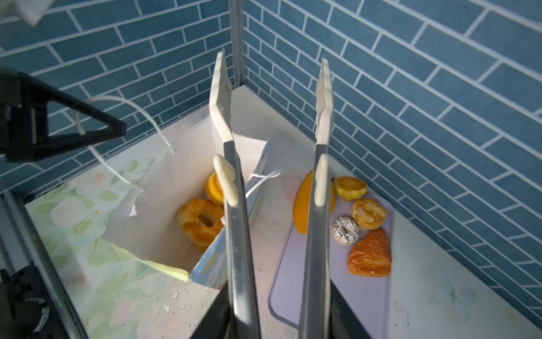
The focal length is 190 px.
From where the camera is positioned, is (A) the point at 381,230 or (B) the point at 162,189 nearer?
(B) the point at 162,189

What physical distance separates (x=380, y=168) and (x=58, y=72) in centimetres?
80.4

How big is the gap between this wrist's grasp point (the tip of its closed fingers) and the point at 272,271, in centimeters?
40.0

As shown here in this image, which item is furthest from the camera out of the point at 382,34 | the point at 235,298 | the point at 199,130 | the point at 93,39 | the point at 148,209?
the point at 93,39

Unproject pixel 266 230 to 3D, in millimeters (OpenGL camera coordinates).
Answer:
(-24, -132, -504)

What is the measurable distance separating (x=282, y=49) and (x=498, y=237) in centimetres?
70.9

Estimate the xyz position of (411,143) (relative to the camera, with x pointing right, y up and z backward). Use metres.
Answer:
(0.327, 0.077, -0.460)

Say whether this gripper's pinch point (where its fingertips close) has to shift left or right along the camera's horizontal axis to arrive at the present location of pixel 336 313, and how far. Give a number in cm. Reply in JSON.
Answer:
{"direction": "right", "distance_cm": 2.4}

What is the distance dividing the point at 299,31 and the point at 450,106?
38.2 centimetres

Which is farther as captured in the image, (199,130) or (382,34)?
(382,34)

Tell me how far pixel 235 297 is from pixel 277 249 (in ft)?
1.447

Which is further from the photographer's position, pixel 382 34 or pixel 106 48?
pixel 106 48

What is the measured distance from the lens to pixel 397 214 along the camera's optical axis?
58.0 cm

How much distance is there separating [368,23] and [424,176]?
359mm

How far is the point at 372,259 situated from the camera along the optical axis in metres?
0.466

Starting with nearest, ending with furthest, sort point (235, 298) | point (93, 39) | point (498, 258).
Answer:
1. point (235, 298)
2. point (93, 39)
3. point (498, 258)

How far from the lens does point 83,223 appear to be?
1.503 feet

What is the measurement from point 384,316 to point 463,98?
0.461m

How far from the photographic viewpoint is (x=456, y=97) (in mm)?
358

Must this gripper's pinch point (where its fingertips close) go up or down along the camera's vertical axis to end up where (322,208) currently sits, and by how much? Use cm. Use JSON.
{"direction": "up", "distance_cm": 3.8}

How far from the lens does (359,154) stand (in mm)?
586

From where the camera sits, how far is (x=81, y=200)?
1.570 feet

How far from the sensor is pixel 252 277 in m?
0.070

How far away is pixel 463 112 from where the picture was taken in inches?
14.32

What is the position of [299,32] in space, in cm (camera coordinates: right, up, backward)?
(6.3, 35.8, -50.4)

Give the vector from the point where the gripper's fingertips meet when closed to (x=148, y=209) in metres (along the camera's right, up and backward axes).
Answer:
(-0.180, 0.008, -0.178)

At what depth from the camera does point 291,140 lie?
2.166 ft
